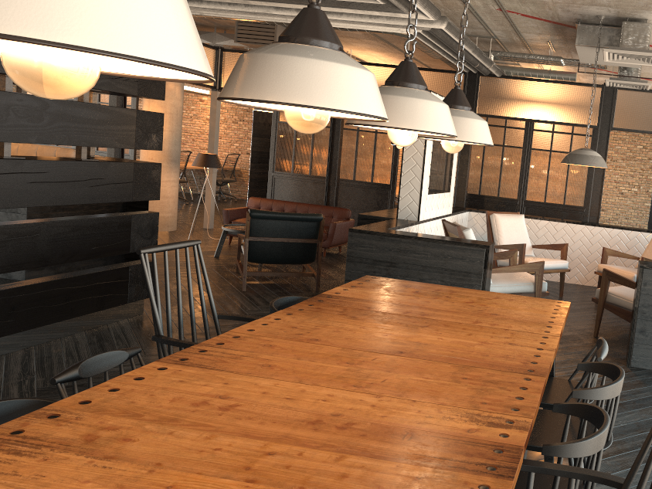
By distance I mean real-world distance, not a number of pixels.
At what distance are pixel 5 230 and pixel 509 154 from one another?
7203 mm

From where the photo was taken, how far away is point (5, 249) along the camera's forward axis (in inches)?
180

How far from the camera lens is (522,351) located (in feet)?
7.67

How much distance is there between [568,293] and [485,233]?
4.97ft

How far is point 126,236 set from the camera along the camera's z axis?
214 inches

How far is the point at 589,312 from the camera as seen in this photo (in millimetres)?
6407

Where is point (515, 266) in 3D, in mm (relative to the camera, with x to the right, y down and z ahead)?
(1648, 206, 5595)

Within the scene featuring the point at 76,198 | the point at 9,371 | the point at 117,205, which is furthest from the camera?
the point at 117,205

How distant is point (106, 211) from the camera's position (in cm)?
531

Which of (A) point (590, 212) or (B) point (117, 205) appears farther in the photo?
(A) point (590, 212)

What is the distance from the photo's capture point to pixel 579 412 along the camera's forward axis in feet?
6.63

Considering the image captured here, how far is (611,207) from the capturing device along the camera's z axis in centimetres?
1270

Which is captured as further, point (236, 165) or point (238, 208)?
point (236, 165)

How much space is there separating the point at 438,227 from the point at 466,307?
4202 mm

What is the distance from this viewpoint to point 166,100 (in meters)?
10.1

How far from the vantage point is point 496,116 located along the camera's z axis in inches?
351

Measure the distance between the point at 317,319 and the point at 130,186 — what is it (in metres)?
3.08

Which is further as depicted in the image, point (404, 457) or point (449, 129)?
point (449, 129)

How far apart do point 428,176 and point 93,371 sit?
459 centimetres

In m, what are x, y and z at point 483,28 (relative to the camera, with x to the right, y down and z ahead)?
(1.86, -2.66, 7.70)

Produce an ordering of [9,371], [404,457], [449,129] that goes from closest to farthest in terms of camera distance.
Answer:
[404,457]
[449,129]
[9,371]

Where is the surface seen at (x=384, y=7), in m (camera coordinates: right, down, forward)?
(0.49, -2.08, 5.75)

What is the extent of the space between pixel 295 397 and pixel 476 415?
0.50 meters
